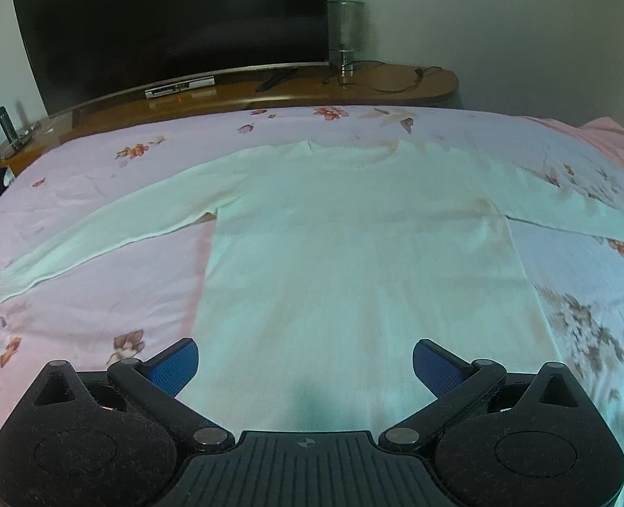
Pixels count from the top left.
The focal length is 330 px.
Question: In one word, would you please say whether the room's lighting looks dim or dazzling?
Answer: Dim

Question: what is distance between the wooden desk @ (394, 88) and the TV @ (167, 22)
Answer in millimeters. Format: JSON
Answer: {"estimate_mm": 778}

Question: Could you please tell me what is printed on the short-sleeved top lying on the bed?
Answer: It's long-sleeved, with no visible print.

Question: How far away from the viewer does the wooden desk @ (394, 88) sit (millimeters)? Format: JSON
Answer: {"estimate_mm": 933}

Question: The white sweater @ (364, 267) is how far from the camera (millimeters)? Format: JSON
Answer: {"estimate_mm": 337}

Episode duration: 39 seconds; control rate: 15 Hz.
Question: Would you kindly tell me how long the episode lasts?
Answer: The episode lasts 39 seconds.

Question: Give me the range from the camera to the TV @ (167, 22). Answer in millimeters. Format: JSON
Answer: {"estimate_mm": 796}

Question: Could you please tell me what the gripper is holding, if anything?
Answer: The gripper is open and isn't holding anything.

